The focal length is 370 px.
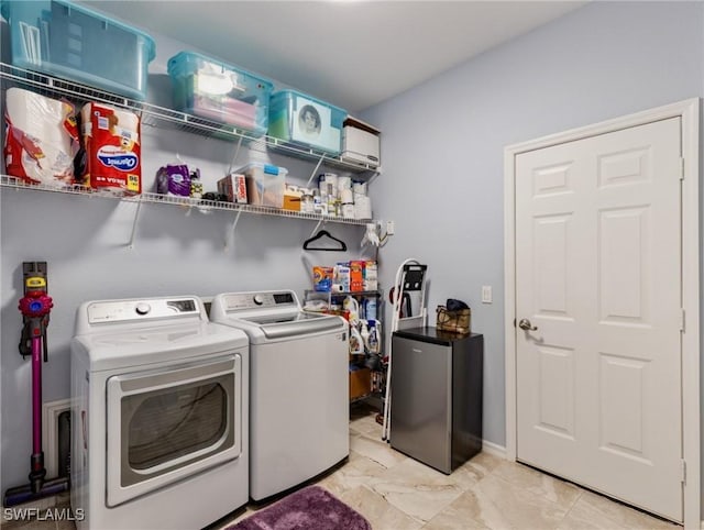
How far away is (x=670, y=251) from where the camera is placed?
182cm

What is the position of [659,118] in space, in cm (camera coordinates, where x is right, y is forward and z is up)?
(153, 184, 73)

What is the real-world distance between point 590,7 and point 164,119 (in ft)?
8.18

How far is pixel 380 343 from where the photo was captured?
3148mm

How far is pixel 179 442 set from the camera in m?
1.67

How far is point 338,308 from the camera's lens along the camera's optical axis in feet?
9.94

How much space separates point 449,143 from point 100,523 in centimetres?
290

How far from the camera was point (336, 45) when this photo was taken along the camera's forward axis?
8.07 ft

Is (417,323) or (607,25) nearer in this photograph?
(607,25)

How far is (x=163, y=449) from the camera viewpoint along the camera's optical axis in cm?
162

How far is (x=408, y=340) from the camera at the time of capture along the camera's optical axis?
2500mm

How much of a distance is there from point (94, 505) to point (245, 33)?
2.57 m

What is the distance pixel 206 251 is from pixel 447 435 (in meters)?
1.95

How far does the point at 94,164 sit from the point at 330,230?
71.7 inches

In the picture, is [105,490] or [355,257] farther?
[355,257]

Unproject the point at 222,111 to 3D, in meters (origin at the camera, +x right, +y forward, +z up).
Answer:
(-0.78, 2.23, 0.92)

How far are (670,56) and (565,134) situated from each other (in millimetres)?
536

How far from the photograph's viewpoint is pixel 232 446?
1811mm

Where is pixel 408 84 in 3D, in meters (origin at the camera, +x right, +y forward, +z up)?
(0.45, 2.97, 1.45)

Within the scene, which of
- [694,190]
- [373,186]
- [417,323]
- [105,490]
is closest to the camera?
[105,490]

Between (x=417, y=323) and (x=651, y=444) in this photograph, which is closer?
(x=651, y=444)

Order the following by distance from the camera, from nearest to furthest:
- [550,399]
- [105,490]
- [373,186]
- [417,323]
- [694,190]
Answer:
[105,490], [694,190], [550,399], [417,323], [373,186]

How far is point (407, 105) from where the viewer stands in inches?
121
